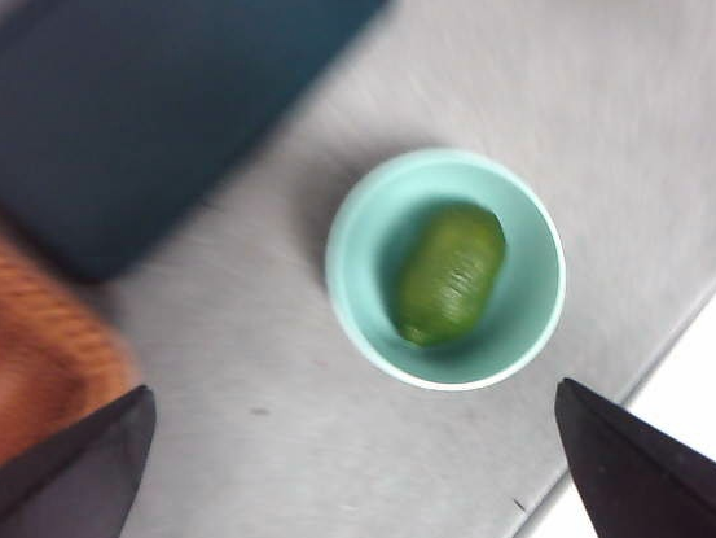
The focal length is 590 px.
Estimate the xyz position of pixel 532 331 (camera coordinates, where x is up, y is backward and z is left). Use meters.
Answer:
(-0.032, -0.304, -0.090)

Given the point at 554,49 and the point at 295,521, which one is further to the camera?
the point at 554,49

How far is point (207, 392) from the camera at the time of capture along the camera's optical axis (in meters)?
0.339

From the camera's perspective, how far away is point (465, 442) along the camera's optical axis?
345mm

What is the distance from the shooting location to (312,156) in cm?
35.5

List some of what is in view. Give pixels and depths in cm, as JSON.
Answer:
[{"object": "bowl", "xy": [361, 315], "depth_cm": 31.8}]

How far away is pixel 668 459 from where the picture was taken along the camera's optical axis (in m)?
0.088

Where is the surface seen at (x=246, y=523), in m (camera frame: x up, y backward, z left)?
(-0.142, -0.334, 0.062)

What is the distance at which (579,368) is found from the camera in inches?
13.83

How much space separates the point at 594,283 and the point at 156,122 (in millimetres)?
279

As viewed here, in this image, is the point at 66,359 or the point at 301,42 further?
the point at 301,42

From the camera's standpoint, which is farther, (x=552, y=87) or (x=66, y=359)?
(x=552, y=87)

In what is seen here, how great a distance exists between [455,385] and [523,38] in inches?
8.73

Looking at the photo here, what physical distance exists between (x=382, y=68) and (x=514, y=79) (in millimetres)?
83

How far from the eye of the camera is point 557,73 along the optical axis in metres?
0.366

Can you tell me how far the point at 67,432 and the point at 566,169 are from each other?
0.328m

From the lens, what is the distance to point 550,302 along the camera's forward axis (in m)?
0.302

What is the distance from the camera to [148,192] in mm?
343
